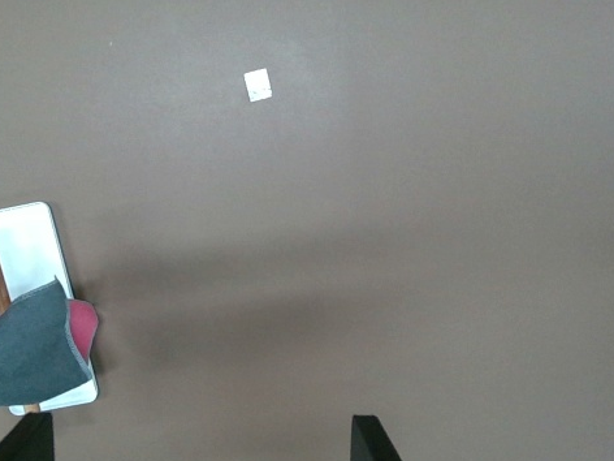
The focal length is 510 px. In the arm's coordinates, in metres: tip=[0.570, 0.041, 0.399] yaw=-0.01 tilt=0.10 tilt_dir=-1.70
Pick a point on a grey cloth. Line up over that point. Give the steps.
Grey cloth: pixel (26, 361)
Going straight down, the gripper lands at: (232, 221)
Gap right in the picture: about -0.175 m
Gap up in the picture: about -0.094 m
Picture right, in the arm's axes = (cos(yaw), sin(yaw)) = (cos(-0.01), sin(-0.01)) = (1.000, -0.010)
Picture up, in the arm's axes = (-sin(yaw), cos(yaw)) = (0.010, 1.000)
Move = gap right * picture right + gap up * picture up = -0.175 * (1.000, -0.010) + (-0.094) * (0.010, 1.000) = (-0.176, -0.092) m
Target = tip + move = (0.570, 0.041) + (-0.176, -0.092) = (0.394, -0.051) m
Distance to move = sqrt((-0.176)^2 + (-0.092)^2) = 0.199 m
Lined up before the move (within 0.02 m)? 0.199 >= 0.02, so no
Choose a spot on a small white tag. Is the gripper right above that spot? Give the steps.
Small white tag: pixel (256, 81)
Going straight down, the gripper lands at: (232, 221)
Gap right in the picture: about 0.029 m
Gap up in the picture: about 0.151 m
Picture right, in the arm's axes = (cos(yaw), sin(yaw)) = (cos(-0.01), sin(-0.01)) = (1.000, -0.010)
Picture up, in the arm's axes = (-sin(yaw), cos(yaw)) = (0.010, 1.000)
Move = gap right * picture right + gap up * picture up = 0.029 * (1.000, -0.010) + 0.151 * (0.010, 1.000) = (0.031, 0.151) m
Target = tip + move = (0.570, 0.041) + (0.031, 0.151) = (0.601, 0.192) m
Distance to move = sqrt(0.031^2 + 0.151^2) = 0.154 m
Lined up (within 0.02 m)? 0.154 >= 0.02, so no
